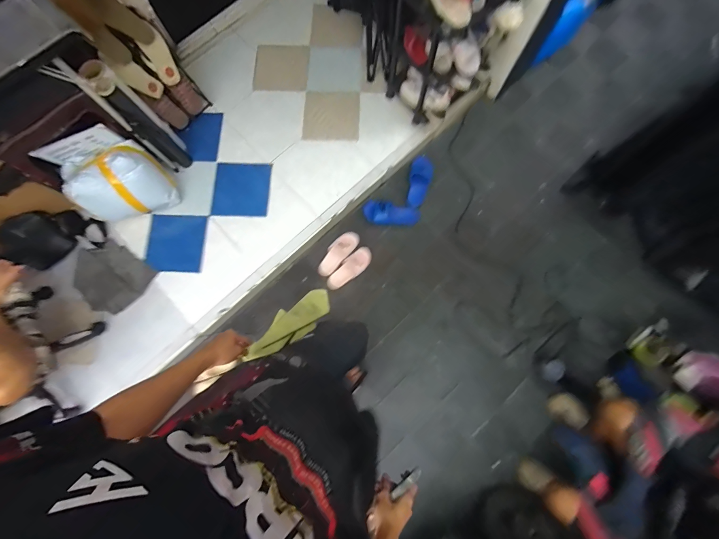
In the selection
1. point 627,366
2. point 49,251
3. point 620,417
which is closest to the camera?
point 620,417

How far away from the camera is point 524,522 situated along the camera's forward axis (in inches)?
45.05

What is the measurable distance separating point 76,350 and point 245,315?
2.481 feet

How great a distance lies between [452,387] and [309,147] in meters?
1.42

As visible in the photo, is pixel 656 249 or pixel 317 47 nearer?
pixel 656 249

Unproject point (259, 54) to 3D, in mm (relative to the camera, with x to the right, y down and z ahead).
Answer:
(-578, -1249, 1753)

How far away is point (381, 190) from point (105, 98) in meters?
1.24

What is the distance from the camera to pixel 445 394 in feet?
4.75

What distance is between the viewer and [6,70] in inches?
34.17

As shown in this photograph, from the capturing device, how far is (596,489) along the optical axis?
0.91 metres

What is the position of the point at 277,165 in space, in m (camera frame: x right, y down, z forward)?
(-0.433, -0.551, 1.605)

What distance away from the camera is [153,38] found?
124.1cm

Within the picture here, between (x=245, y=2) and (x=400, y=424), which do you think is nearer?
(x=400, y=424)

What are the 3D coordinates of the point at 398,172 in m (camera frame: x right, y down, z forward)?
(0.217, -0.534, 1.665)

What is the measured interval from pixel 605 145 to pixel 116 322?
2.77 m

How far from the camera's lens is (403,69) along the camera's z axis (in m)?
1.52

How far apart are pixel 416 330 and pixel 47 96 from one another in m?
1.78

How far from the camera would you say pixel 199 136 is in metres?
1.70

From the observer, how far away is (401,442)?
4.723 feet

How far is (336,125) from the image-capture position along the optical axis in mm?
1654

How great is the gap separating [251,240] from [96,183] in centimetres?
69.0

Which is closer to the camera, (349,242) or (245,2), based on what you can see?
(349,242)

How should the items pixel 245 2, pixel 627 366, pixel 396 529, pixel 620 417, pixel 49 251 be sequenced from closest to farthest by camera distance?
pixel 396 529 → pixel 620 417 → pixel 627 366 → pixel 49 251 → pixel 245 2
